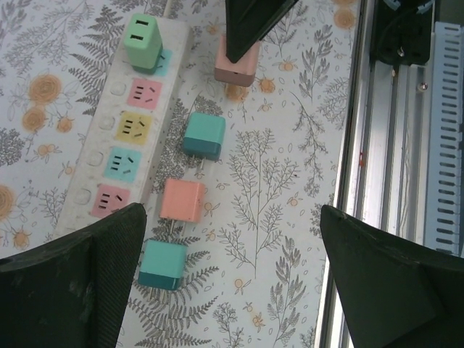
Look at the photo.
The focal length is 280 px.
Cropping slivers off the image's lower edge, which object is lost sooner, the teal plug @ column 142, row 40 or the power strip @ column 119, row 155? The power strip
With the least rotation, the arm should get the teal plug off the edge of the image. Should the camera yaw left or right? Right
